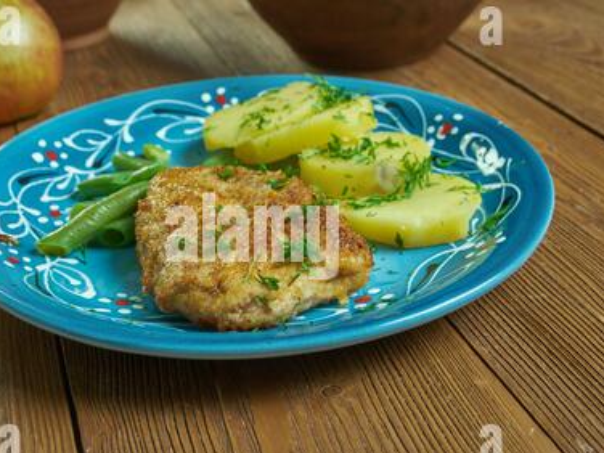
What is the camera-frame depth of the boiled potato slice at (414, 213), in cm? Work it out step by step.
Opposite edges: (355, 230), (479, 187)
Actual size across the view ≈ 5.1 cm
Size in pixels = √((479 − 355)² + (230 − 187)²) = 131 px
Focal length ≈ 1480 px
Depth = focal length × actual size / size in pixels = 1480 × 5.1 / 131 = 57.6 cm
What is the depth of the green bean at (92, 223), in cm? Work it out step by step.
Opposite edges: (45, 255), (147, 181)
Actual size across the view ≈ 5.0 cm
Size in pixels = √((147 − 45)² + (255 − 181)²) = 126 px
Depth = focal length × actual size / size in pixels = 1480 × 5.0 / 126 = 58.7 cm
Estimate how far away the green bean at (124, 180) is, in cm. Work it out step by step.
Opposite edges: (75, 195), (164, 166)
Actual size across the view ≈ 4.0 cm
Size in pixels = √((164 − 75)² + (195 − 166)²) = 94 px
Depth = focal length × actual size / size in pixels = 1480 × 4.0 / 94 = 63.0 cm
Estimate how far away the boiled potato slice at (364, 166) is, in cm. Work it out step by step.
Opposite edges: (299, 172), (430, 157)
Actual size across the view ≈ 5.5 cm
Size in pixels = √((430 − 299)² + (172 − 157)²) = 132 px
Depth = focal length × actual size / size in pixels = 1480 × 5.5 / 132 = 61.7 cm
